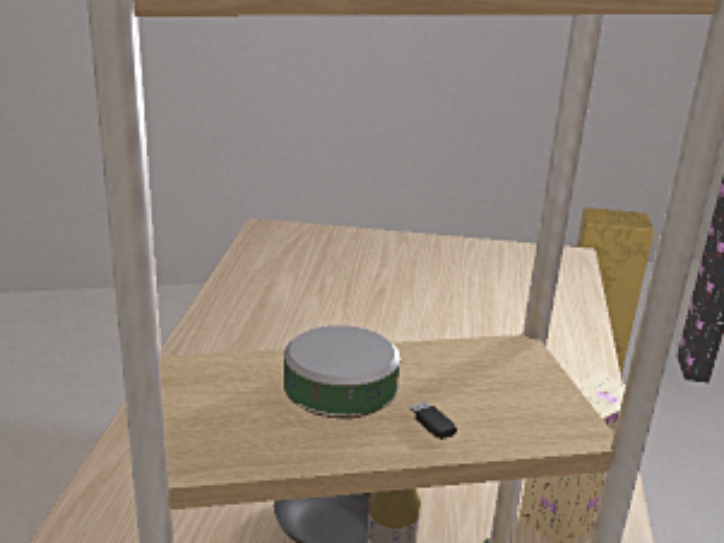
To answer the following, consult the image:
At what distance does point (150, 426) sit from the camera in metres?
0.535

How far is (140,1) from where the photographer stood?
0.450 metres

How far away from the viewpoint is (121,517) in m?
1.012

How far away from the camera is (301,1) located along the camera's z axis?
1.532 feet

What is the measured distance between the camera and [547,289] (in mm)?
758

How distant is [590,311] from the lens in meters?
1.556

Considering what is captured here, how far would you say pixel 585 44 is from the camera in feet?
2.230

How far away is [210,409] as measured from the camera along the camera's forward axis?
0.654 metres

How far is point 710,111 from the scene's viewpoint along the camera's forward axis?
0.529 metres
